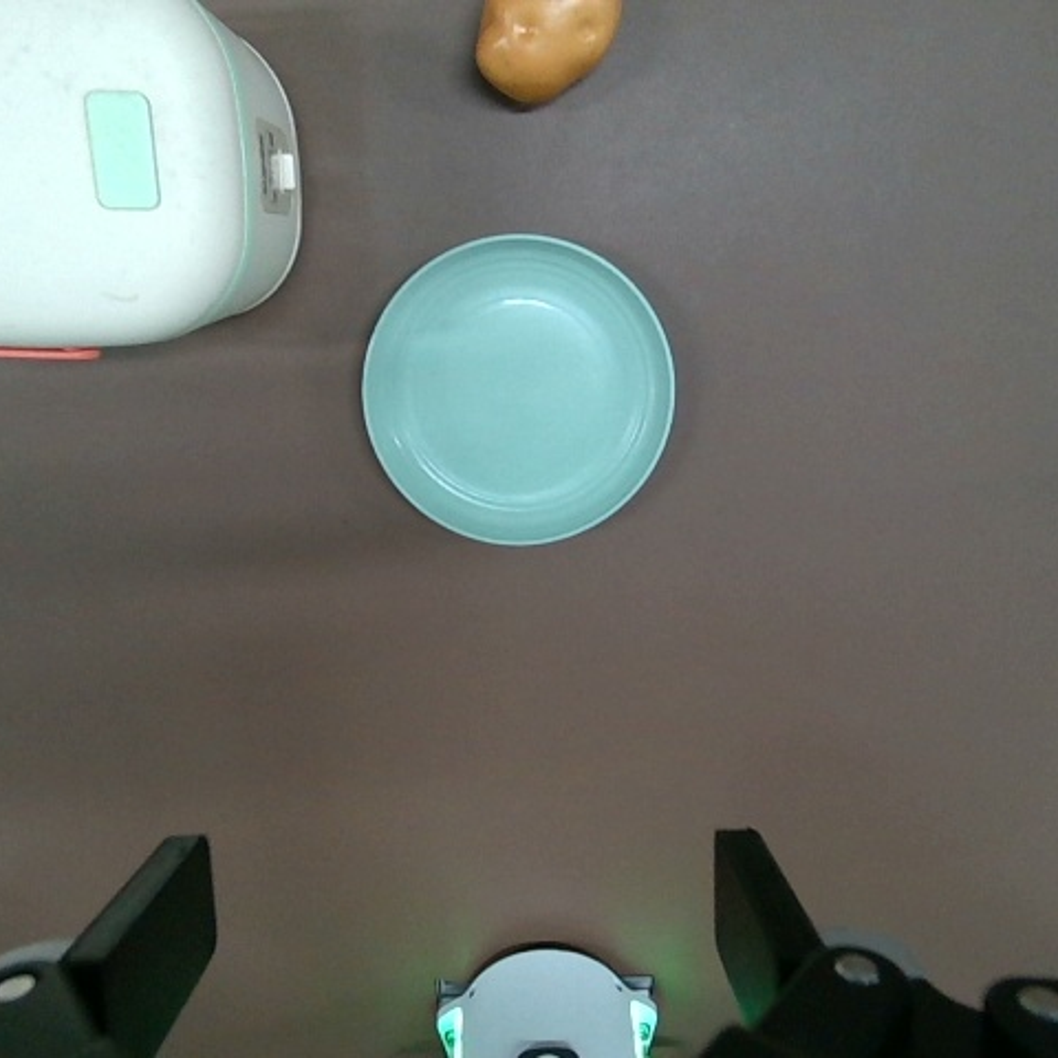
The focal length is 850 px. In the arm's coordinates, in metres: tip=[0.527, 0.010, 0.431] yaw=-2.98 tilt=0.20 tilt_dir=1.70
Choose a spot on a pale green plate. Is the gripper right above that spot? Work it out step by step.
Pale green plate: pixel (516, 391)
Where the gripper would land: (516, 401)
Error right in the picture ≈ 0.000 m
Error up in the picture ≈ 0.007 m
Picture right, in the arm's axes = (cos(yaw), sin(yaw)) = (cos(-2.98), sin(-2.98)) = (-0.987, -0.161)
Picture up, in the arm's axes = (-sin(yaw), cos(yaw)) = (0.161, -0.987)
Move = error right × picture right + error up × picture up = 0.000 × (-0.987, -0.161) + 0.007 × (0.161, -0.987) = (0.001, -0.007) m
New position = tip + move = (0.527, 0.010) + (0.001, -0.007) = (0.528, 0.003) m
Distance to move = √(0.001² + (-0.007)²) = 0.007 m
Lined up (within 0.02 m)? 0.007 < 0.02, so yes
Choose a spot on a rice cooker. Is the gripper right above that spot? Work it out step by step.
Rice cooker: pixel (34, 179)
Where the gripper would land: (516, 401)
Error right in the picture ≈ -0.192 m
Error up in the picture ≈ 0.129 m
Picture right, in the arm's axes = (cos(yaw), sin(yaw)) = (cos(-2.98), sin(-2.98)) = (-0.987, -0.161)
Picture up, in the arm's axes = (-sin(yaw), cos(yaw)) = (0.161, -0.987)
Move = error right × picture right + error up × picture up = -0.192 × (-0.987, -0.161) + 0.129 × (0.161, -0.987) = (0.210, -0.096) m
New position = tip + move = (0.527, 0.010) + (0.210, -0.096) = (0.737, -0.086) m
Distance to move = √(0.210² + (-0.096)²) = 0.231 m
Lined up (within 0.02 m)? 0.231 ≥ 0.02, so no
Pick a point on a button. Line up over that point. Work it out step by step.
Button: pixel (126, 150)
Where the gripper would land: (516, 401)
Error right in the picture ≈ -0.153 m
Error up in the picture ≈ 0.138 m
Picture right, in the arm's axes = (cos(yaw), sin(yaw)) = (cos(-2.98), sin(-2.98)) = (-0.987, -0.161)
Picture up, in the arm's axes = (-sin(yaw), cos(yaw)) = (0.161, -0.987)
Move = error right × picture right + error up × picture up = -0.153 × (-0.987, -0.161) + 0.138 × (0.161, -0.987) = (0.173, -0.112) m
New position = tip + move = (0.527, 0.010) + (0.173, -0.112) = (0.700, -0.102) m
Distance to move = √(0.173² + (-0.112)²) = 0.206 m
Lined up already (within 0.02 m)? 0.206 ≥ 0.02, so no
